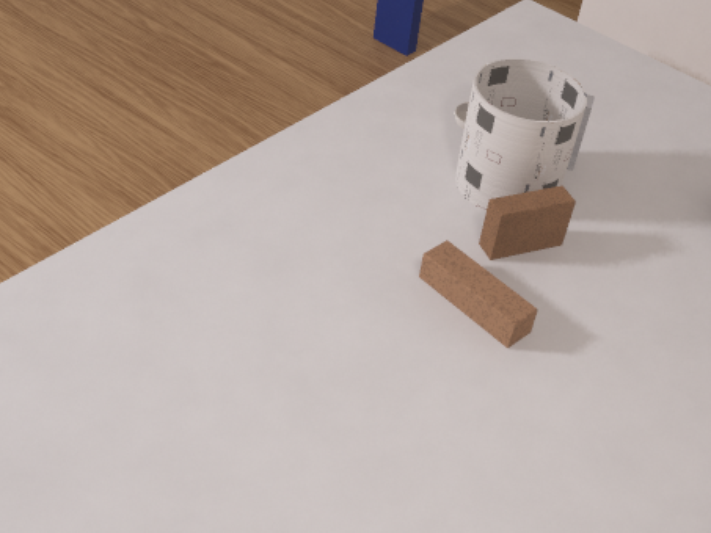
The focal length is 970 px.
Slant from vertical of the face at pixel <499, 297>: 90 degrees
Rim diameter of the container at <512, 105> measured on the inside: 11cm
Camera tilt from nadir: 47 degrees
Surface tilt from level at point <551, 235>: 90 degrees
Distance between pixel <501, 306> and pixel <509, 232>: 10cm
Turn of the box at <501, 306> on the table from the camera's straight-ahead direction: 47 degrees
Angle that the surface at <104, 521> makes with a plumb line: 90 degrees
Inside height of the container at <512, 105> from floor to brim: 12cm
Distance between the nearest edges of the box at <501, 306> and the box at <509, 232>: 4cm
